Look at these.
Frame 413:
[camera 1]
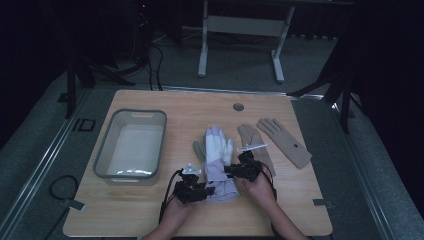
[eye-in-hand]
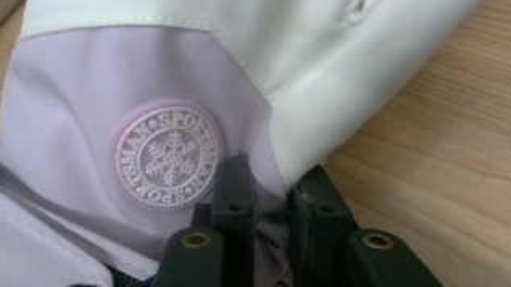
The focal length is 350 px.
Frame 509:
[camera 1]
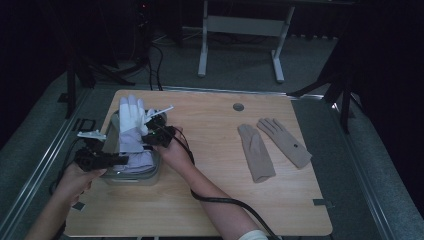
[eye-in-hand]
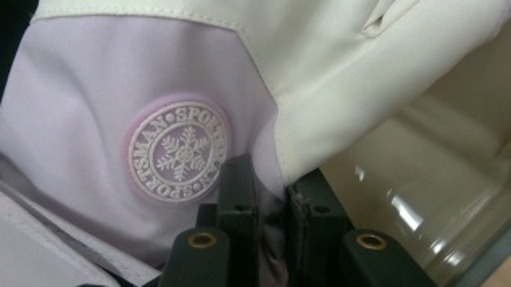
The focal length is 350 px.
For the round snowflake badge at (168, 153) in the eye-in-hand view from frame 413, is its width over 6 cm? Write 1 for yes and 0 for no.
0
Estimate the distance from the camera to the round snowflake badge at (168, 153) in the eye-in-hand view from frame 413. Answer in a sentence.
Measured from the camera, the round snowflake badge at (168, 153) in the eye-in-hand view from frame 413 is 8.8 cm away.
